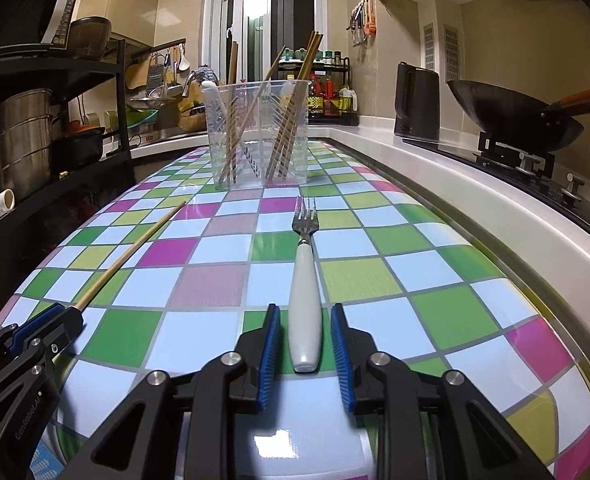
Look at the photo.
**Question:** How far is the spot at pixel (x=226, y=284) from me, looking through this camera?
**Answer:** 6.2in.

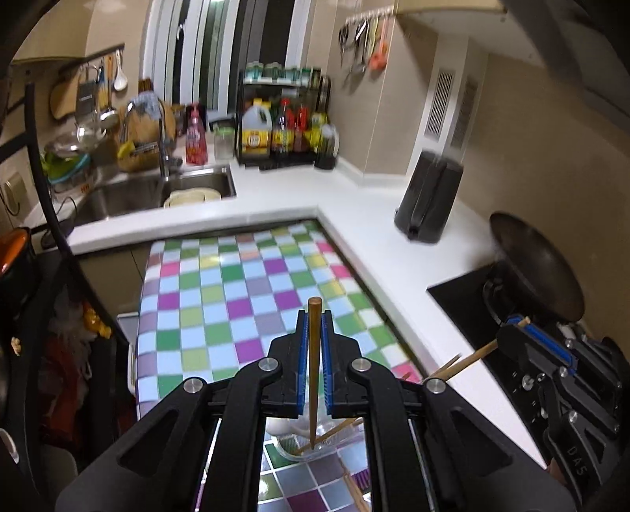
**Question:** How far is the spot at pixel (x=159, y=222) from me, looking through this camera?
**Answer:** 22.2in.

